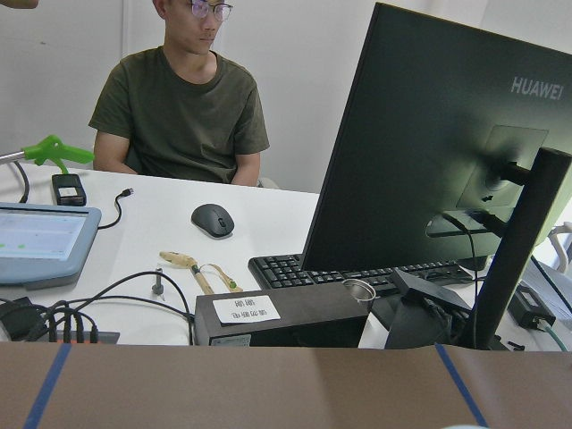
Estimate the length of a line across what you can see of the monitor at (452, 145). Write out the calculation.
Actual size ≈ 31.2 cm
Edges: (419, 263), (486, 31)
Size in the image = √((486 - 419)² + (263 - 31)²) = 241 px
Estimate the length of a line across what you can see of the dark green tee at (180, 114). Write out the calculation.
Actual size ≈ 49.5 cm
Edges: (96, 104), (264, 125)
Size in the image = √((264 - 96)² + (125 - 104)²) = 169 px
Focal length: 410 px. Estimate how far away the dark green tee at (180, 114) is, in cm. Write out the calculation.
Distance from the camera = focal length × actual size / size in the image = 410 × 49.5 / 169 = 120.1 cm
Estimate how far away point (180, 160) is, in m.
1.223
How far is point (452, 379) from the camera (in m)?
0.444
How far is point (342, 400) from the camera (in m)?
0.395
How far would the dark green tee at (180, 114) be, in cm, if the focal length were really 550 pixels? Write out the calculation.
Distance from the camera = focal length × actual size / size in the image = 550 × 49.5 / 169 = 161.1 cm
